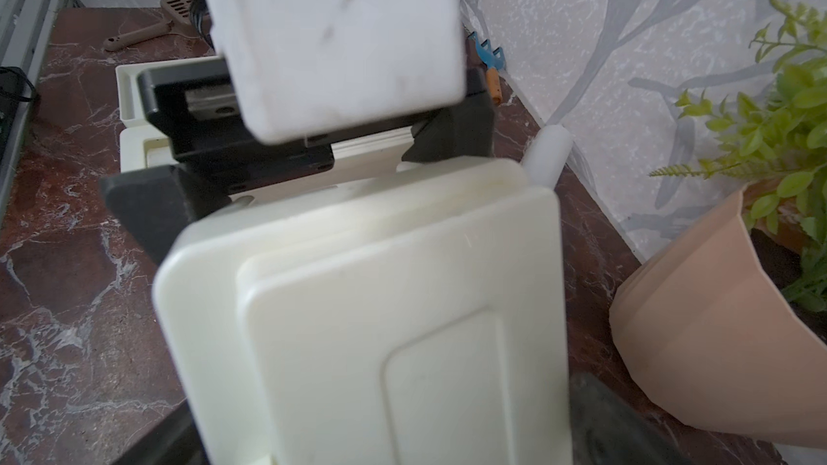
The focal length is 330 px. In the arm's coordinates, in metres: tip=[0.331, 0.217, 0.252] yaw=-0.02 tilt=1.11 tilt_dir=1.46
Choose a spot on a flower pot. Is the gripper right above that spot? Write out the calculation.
Flower pot: at (723, 358)
Where the gripper would land: (400, 385)
Offset right in the image ≈ 0.286 m
Offset up in the image ≈ 0.048 m
Image right, in the arm's axes = (cos(yaw), sin(yaw)) = (cos(-0.02), sin(-0.02)) = (1.000, -0.020)
Image up, in the arm's axes = (-sin(yaw), cos(yaw)) = (0.020, 1.000)
Move = offset right · image right + offset up · image up = 0.286 · (1.000, -0.020) + 0.048 · (0.020, 1.000) = (0.287, 0.042) m
Goal = tip + move = (0.331, 0.217) + (0.287, 0.042) = (0.618, 0.259) m
Length of the move = √(0.287² + 0.042²) = 0.290 m
Lined up (within 0.02 m)? 0.290 ≥ 0.02, so no
